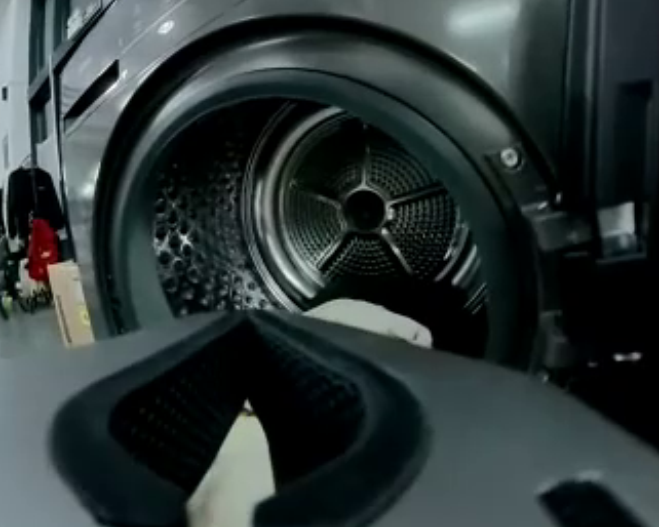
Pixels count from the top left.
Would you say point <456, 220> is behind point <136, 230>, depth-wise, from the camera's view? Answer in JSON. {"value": true}
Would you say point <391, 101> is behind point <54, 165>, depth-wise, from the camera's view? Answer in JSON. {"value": false}
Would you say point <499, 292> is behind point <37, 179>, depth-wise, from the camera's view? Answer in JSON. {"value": false}
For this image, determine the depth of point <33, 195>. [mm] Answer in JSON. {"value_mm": 2026}
